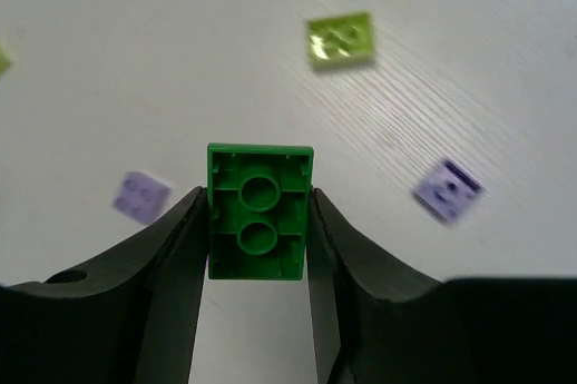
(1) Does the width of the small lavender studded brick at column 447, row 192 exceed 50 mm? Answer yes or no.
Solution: no
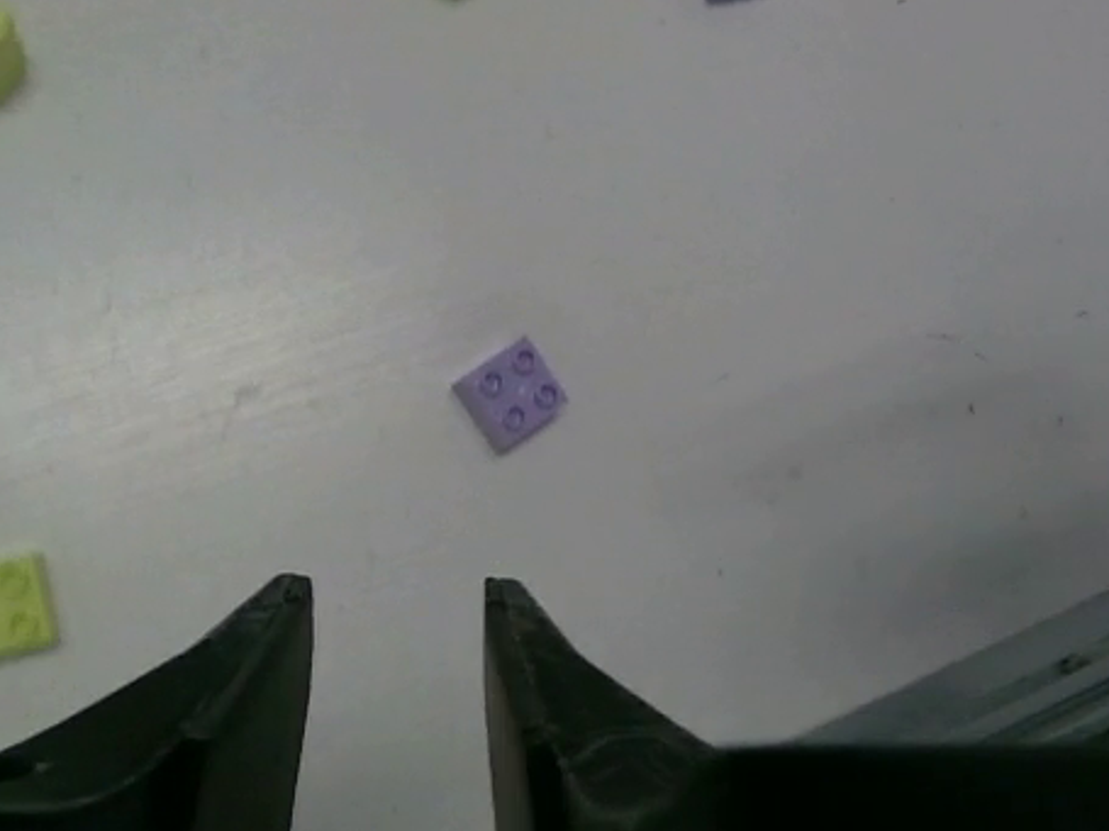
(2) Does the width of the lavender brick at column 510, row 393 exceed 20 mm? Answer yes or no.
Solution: yes
